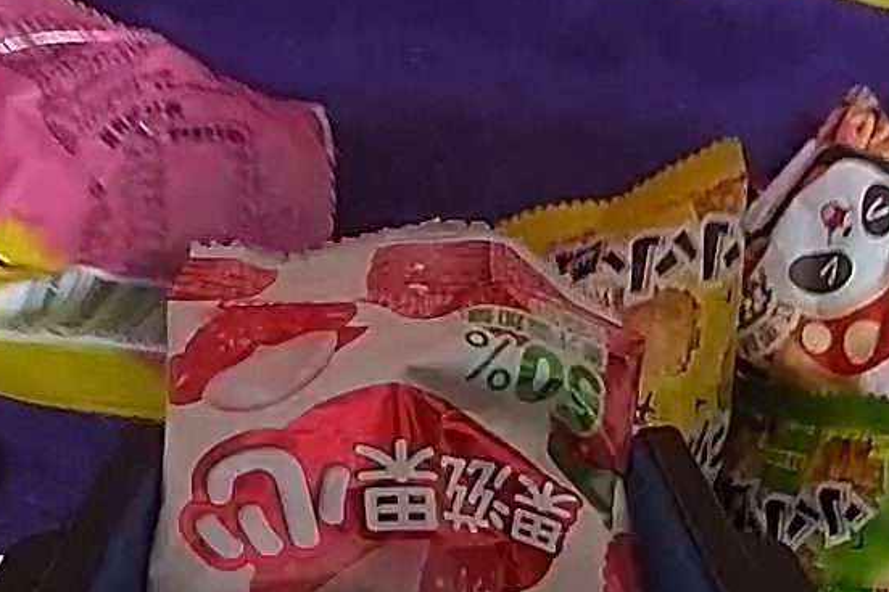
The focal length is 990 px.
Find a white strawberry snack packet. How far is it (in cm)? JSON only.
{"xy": [395, 578], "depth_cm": 9.7}
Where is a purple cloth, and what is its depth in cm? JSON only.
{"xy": [483, 76], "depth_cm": 26.0}
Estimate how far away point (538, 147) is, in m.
0.258
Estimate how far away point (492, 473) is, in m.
0.104
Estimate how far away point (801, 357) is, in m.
0.199
